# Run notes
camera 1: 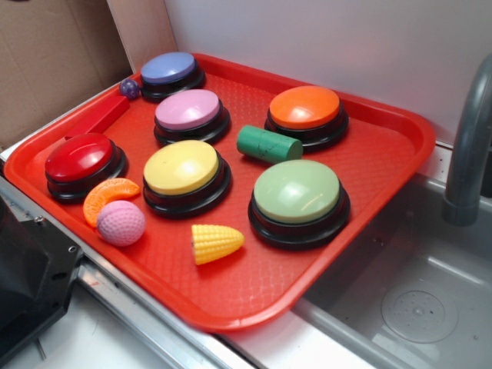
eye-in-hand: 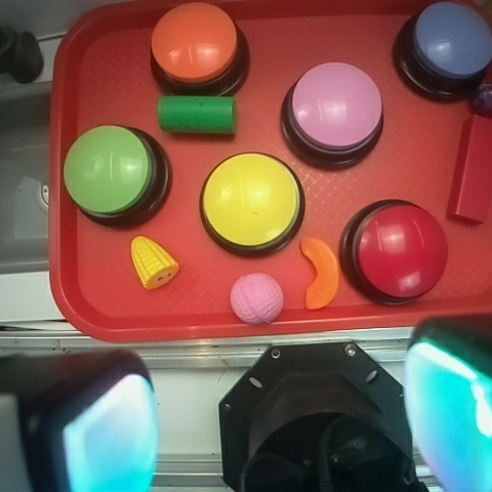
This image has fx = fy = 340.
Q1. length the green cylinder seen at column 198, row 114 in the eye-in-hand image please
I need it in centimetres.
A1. 6.3 cm

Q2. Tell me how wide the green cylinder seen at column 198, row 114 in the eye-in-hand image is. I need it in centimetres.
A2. 2.9 cm

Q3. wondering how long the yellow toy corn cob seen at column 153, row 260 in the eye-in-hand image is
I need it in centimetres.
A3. 4.1 cm

